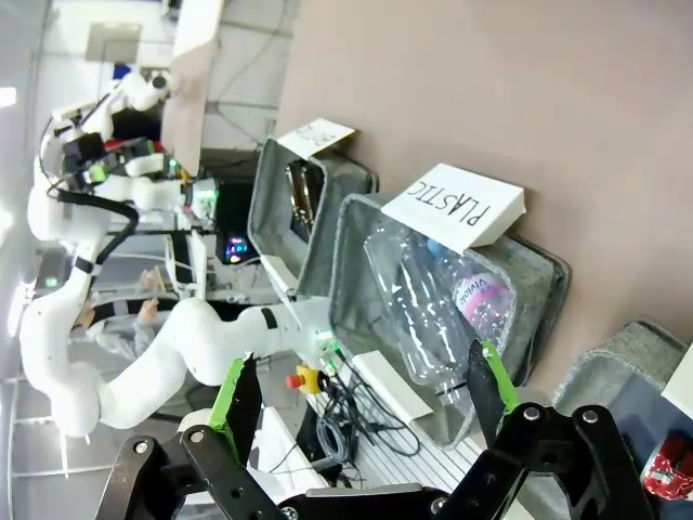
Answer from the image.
What's the range from the camera to the spot at 668,285 (millimetres)?
=> 271 mm or so.
The spot at 523,163 nearer to the lens than the spot at 263,95?
=> Yes.
Tell me the distance between the camera and the spot at 414,198. Use millimetres.
=> The spot at 414,198 sits about 430 mm away.
distance camera the spot at 218,361
Use millimetres.
=> Estimated at 731 mm.
The spot at 122,268 closer than 2000 mm to the lens?
=> No.
Camera-to-spot at 520,367 range (millimetres)?
=> Depth: 370 mm.
How far does the spot at 122,268 sit from the spot at 218,361 (millimetres)?
=> About 4002 mm.
How far would I have to move to get from the spot at 668,285 to the spot at 263,95 in a straight line (millimetres)?
=> It's about 2676 mm.
